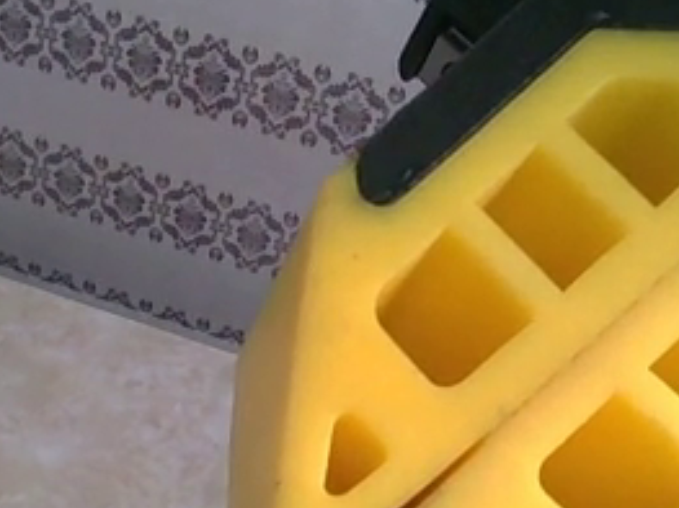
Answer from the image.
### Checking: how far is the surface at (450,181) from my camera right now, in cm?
8.9 centimeters, roughly.

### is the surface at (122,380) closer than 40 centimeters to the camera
no

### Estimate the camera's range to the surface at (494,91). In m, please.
0.092 meters.

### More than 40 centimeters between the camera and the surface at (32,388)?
yes

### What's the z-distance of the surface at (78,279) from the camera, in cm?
Roughly 97.3 centimeters.

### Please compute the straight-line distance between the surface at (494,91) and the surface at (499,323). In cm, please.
2.0 centimeters

